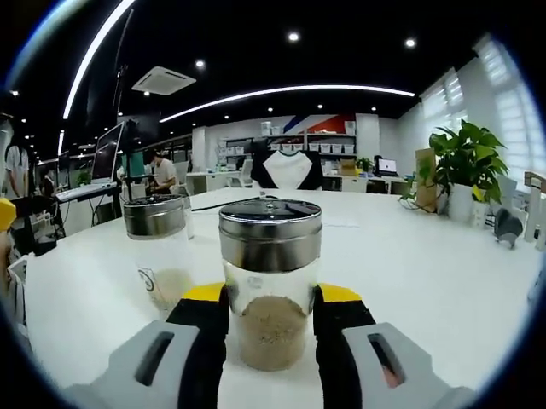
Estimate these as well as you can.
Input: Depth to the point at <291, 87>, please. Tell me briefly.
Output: The point at <291, 87> has a depth from the camera of 3.04 m.
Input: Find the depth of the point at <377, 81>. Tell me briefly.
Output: The point at <377, 81> is at a depth of 2.68 m.
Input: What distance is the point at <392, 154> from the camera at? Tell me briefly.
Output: From the viewpoint of this photo, the point at <392, 154> is 4.19 m away.
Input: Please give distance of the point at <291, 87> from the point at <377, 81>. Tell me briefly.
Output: Taking depth into account, the point at <291, 87> and the point at <377, 81> are 1.93 m apart.
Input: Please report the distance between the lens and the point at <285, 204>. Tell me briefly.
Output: Measured from the camera, the point at <285, 204> is 0.10 m away.
